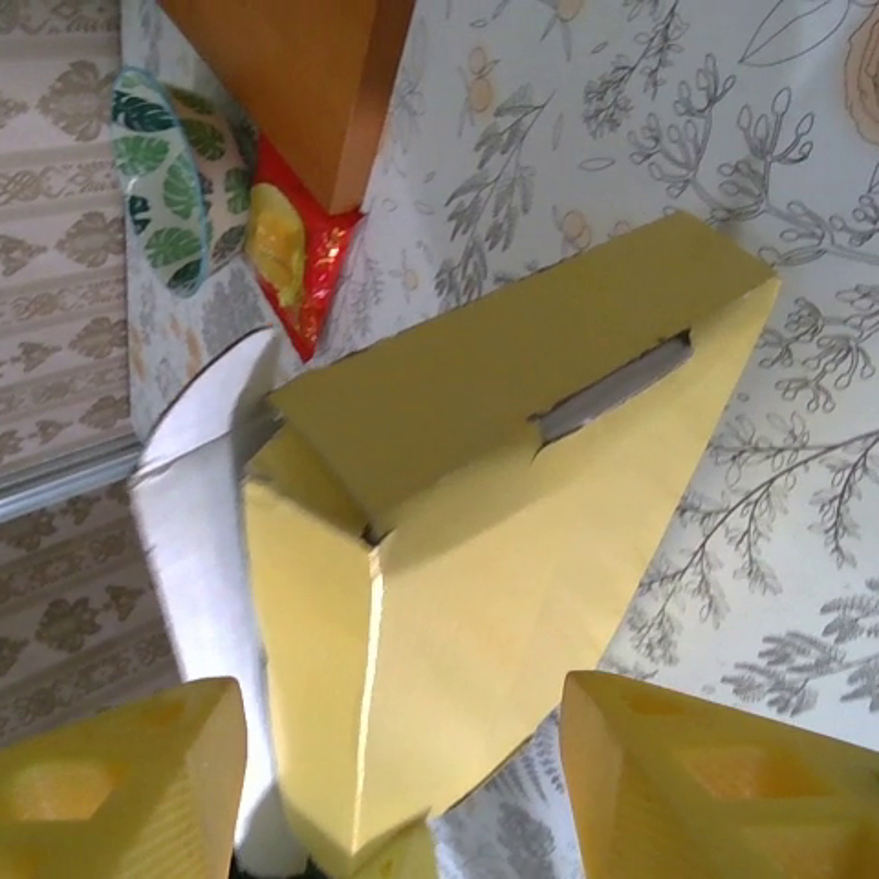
Query: Are my finger tips less than 8.3 inches off from the small red packet? Reply YES or NO.
Result: NO
Query: what depth is the paper box located at (396,539) at
Give it in inches.
Result: Looks like 4.8 inches.
Query: which direction should the robot hand go, and how much, to face the paper box located at (396,539) straight on
Give it in inches.
Result: Adjust 0.0 inches left and 0.2 inches up.
